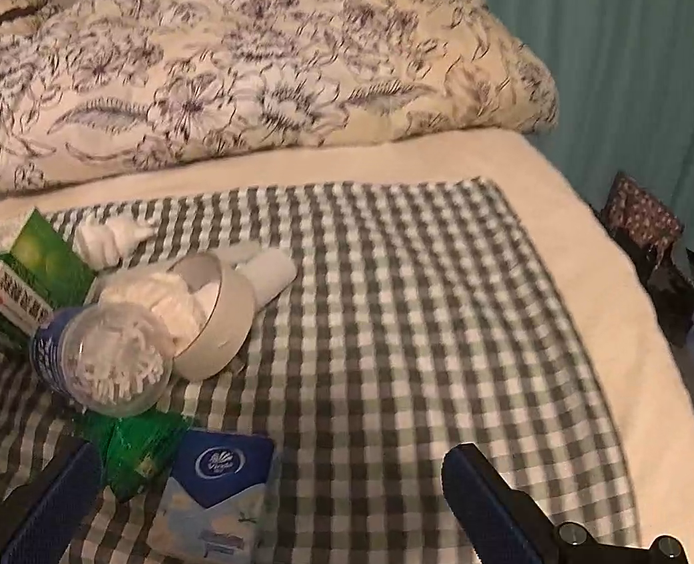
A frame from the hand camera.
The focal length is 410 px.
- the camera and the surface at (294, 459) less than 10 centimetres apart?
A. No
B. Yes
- A. No
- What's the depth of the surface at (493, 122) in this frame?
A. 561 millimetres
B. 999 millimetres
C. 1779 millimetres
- A. 561 millimetres
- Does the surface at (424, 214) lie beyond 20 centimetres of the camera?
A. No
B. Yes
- B. Yes
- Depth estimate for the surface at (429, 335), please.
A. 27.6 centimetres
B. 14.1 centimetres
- A. 27.6 centimetres
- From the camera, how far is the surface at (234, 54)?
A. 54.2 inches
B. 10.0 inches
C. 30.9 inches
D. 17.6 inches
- D. 17.6 inches
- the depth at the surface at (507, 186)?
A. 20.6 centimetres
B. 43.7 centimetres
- B. 43.7 centimetres
